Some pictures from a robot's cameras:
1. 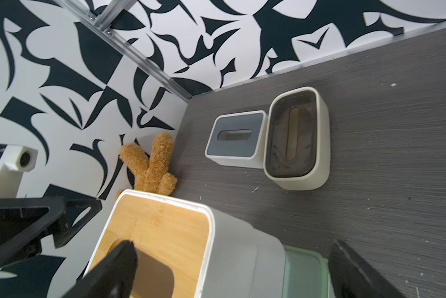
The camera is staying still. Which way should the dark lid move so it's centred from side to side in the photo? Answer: left
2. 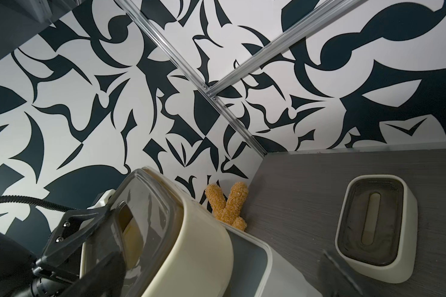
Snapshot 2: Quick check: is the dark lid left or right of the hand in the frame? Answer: right
